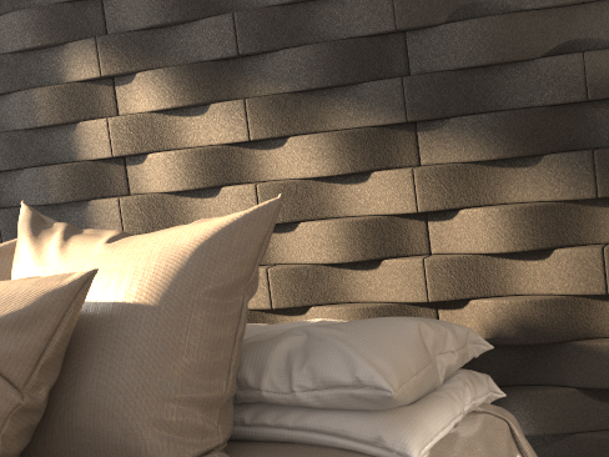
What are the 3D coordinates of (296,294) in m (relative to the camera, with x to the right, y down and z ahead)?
(-0.02, 0.15, 2.58)

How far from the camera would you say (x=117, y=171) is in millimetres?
2813

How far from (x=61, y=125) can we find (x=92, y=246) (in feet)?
2.73

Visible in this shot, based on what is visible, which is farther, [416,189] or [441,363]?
[416,189]

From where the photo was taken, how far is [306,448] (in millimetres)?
2051

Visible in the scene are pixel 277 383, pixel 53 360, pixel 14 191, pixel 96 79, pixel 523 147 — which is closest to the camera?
pixel 53 360

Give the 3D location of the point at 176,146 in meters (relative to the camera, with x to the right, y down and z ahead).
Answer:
(-0.31, -0.20, 2.71)

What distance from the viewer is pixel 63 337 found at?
6.33ft

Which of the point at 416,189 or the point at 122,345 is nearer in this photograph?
the point at 122,345

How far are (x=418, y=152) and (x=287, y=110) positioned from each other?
33cm

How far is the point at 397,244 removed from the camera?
8.06 feet

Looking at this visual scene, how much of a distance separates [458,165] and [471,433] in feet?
1.90

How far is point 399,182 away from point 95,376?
2.67ft

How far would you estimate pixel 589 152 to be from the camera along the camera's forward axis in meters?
2.19

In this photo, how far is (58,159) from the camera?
2.89 m

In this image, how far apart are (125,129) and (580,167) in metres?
1.14

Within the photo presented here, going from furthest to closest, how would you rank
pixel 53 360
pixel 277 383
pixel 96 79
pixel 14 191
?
pixel 14 191 > pixel 96 79 > pixel 277 383 > pixel 53 360

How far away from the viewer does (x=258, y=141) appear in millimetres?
2609

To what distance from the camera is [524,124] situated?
226 cm

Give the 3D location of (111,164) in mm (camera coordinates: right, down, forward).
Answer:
(-484, -162, 2815)

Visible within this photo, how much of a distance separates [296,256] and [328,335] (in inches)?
18.7

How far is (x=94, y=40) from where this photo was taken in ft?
8.99
